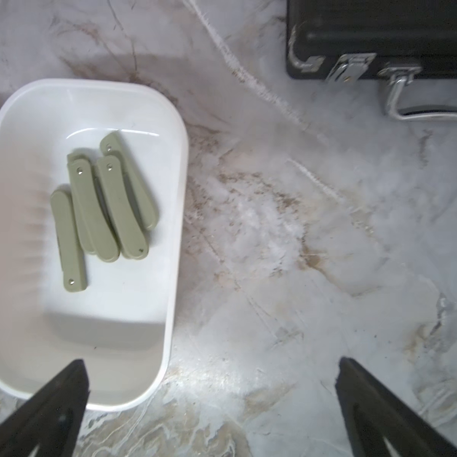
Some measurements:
Work out how far the gripper fingertips are from the white storage box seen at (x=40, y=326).
1) 25.1cm
2) 82.1cm
3) 45.4cm
1

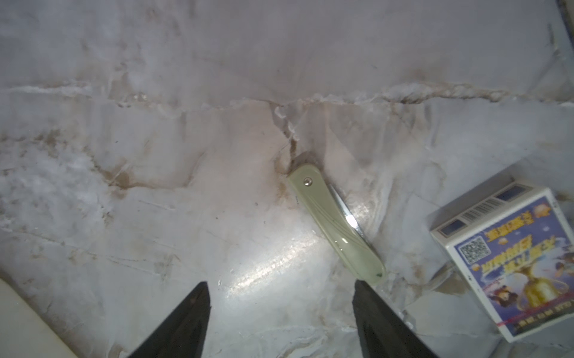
Work out how far the gripper fingertips are from the green fruit knife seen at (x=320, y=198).
1) 2.9cm
2) 6.1cm
2

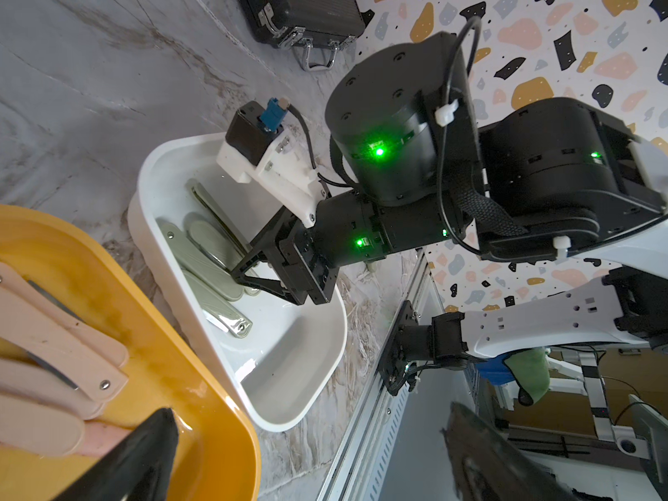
Work out how far the gripper fingertips are from the white tray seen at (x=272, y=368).
1) 42.4cm
2) 6.9cm
3) 23.2cm
4) 12.7cm
3

